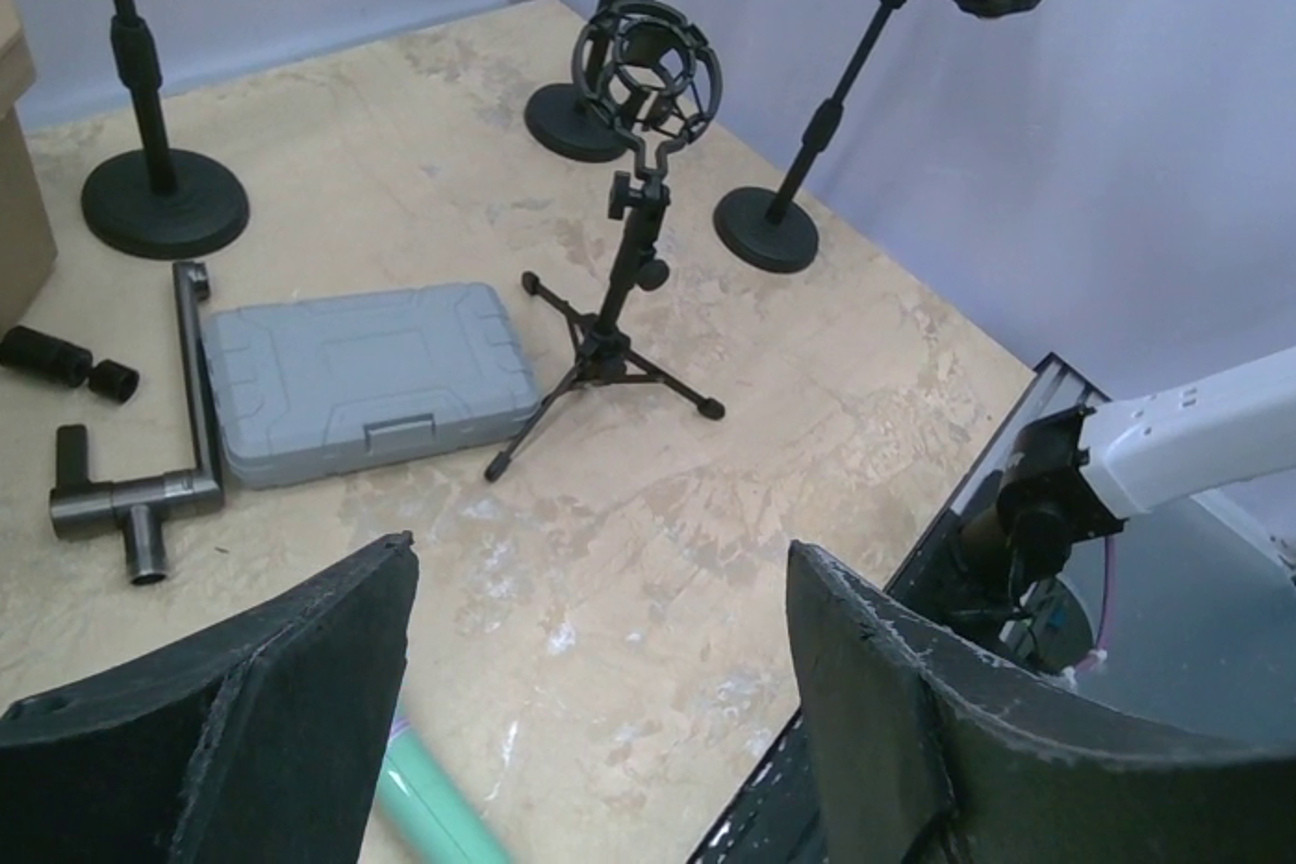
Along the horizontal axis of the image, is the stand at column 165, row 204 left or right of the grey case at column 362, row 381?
Left
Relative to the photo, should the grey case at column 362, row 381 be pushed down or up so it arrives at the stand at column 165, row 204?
Up
